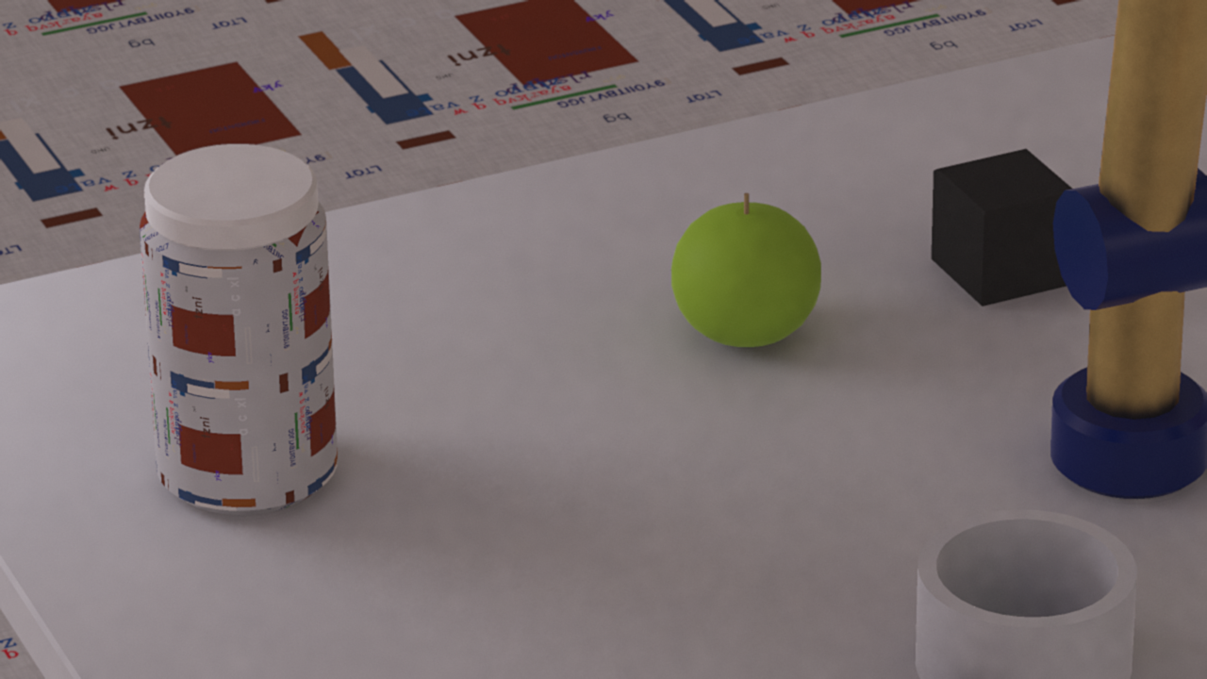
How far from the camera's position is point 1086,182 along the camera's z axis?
2.335m

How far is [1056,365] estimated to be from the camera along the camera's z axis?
217.7 centimetres

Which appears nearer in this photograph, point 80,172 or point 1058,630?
point 1058,630

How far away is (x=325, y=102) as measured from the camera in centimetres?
379.1

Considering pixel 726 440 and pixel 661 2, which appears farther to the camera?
pixel 661 2

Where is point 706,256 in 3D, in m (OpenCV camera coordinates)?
(0.048, -0.038, 2.161)

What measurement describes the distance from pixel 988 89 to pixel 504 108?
138.0 centimetres

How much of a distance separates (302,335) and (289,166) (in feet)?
0.245

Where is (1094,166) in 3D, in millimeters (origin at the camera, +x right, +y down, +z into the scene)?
(249, -88, 2350)

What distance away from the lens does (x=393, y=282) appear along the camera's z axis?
225.5 cm

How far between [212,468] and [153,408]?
42 millimetres

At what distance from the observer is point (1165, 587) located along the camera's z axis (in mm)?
2010

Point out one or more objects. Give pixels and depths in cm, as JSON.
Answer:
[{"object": "cube", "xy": [997, 225], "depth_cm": 220.6}]

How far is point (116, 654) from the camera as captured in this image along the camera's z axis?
6.478 feet

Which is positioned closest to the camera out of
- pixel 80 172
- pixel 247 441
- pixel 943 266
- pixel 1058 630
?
pixel 1058 630

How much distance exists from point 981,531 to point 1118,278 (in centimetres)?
13.4

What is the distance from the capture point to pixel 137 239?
3592mm

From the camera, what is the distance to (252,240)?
2.000 metres
